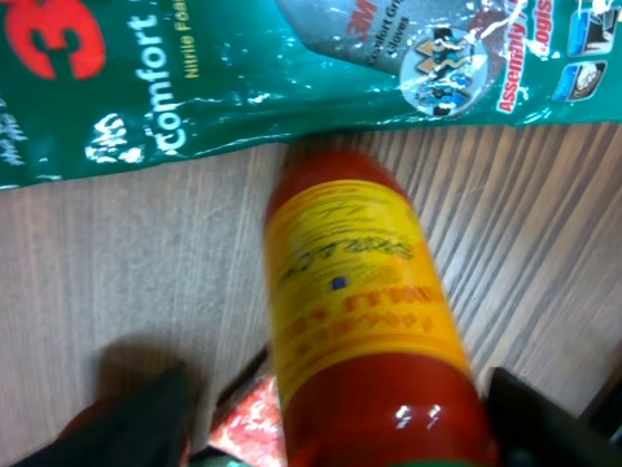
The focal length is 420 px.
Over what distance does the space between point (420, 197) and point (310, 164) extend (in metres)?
0.068

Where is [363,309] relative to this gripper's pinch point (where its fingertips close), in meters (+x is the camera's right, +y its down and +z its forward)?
(0.007, -0.017, 0.002)

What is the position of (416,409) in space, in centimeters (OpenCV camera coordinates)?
(2.0, 3.3, 7.8)

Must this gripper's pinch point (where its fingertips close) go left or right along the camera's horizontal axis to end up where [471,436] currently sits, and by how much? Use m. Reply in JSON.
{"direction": "right", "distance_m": 0.025}

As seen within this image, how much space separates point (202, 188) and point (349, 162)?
0.245ft

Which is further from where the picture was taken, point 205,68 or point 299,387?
point 205,68

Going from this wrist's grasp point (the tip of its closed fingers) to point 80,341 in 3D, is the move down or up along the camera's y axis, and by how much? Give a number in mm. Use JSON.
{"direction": "down", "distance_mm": 24}

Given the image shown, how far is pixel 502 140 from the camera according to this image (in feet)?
0.615

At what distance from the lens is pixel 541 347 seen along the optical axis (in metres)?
0.255

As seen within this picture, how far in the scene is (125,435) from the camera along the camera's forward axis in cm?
6.8

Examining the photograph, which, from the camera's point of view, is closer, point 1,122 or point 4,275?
point 1,122

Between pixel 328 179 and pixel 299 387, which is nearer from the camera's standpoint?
pixel 299 387

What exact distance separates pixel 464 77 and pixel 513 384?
0.375 ft

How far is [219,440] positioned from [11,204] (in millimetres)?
162

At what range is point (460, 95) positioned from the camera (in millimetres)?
154

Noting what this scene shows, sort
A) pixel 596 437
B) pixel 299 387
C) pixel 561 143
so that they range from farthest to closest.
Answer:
pixel 561 143
pixel 299 387
pixel 596 437

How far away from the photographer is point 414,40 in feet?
0.482

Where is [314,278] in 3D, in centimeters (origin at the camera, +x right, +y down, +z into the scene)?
(0.1, 1.2, 11.1)

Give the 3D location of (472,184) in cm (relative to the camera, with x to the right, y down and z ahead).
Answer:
(7.8, -2.3, 19.8)

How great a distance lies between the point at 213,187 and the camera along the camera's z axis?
0.193 meters

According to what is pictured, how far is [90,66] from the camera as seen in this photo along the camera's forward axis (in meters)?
0.149

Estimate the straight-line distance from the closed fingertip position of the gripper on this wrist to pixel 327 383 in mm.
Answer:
9

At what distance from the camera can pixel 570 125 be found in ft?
0.609

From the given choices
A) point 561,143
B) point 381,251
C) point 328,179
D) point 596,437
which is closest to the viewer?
point 596,437

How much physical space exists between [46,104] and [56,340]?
13.5 centimetres

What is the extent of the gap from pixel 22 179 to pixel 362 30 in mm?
143

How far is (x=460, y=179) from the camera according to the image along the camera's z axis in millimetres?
196
